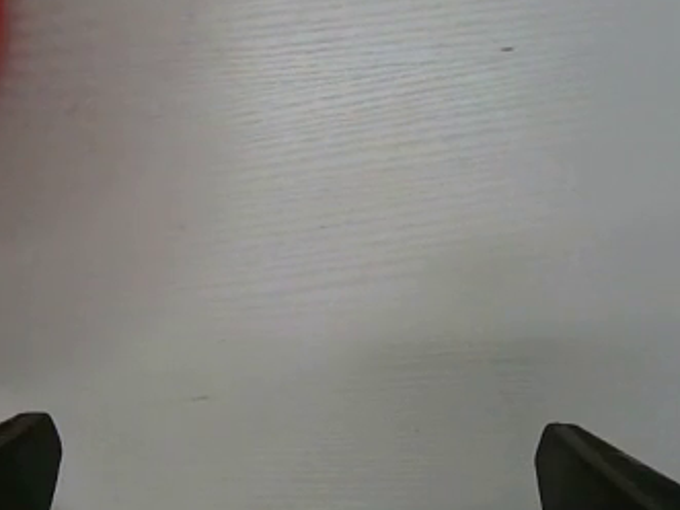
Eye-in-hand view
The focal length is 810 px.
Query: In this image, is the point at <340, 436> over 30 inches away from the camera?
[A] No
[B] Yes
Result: A
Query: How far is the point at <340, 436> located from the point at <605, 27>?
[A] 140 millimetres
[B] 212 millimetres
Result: B
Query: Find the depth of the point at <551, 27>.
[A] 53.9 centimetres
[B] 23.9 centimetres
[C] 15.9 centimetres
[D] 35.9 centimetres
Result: D
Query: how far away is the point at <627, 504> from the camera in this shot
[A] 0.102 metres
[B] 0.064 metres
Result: A
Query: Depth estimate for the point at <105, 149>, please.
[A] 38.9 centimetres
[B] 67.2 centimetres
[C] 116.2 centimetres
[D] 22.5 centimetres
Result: A
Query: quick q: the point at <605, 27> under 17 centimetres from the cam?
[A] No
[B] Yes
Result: A
